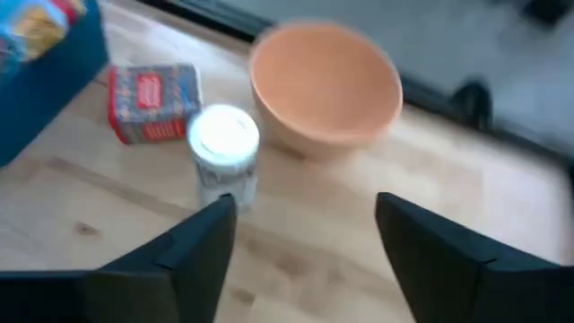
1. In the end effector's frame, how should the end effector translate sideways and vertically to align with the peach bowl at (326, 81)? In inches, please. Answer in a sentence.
The in-plane displacement from the gripper axis to the peach bowl at (326, 81) amounts to 1.4 inches to the right and 0.9 inches up.
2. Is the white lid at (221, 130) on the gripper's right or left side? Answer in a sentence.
To reach the white lid at (221, 130), the hand has to go left.
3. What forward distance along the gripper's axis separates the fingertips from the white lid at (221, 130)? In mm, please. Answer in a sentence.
Along the tool axis, the white lid at (221, 130) sits beyond the tool tip by 89 millimetres.
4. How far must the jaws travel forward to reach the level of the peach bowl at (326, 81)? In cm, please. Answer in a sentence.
Along the gripper's pointing direction, the peach bowl at (326, 81) lies ahead of the fingertips by 25.0 centimetres.
